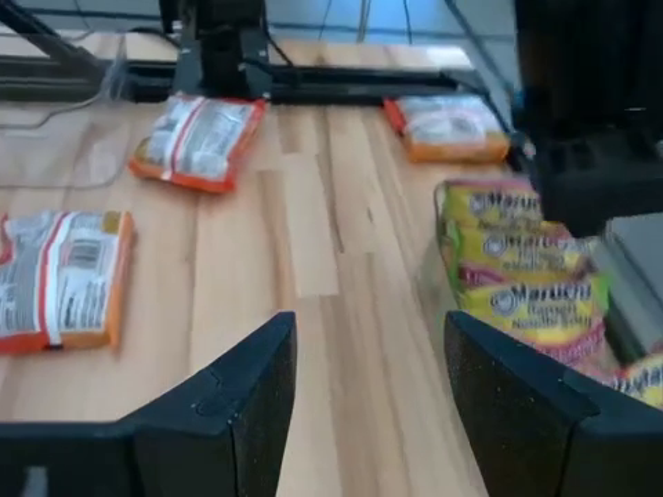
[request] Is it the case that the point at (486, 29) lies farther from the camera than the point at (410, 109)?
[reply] Yes
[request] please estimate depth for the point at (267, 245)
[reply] Roughly 455 mm
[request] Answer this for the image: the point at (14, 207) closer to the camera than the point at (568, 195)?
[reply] No
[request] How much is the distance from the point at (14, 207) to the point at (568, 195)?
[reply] Roughly 495 mm
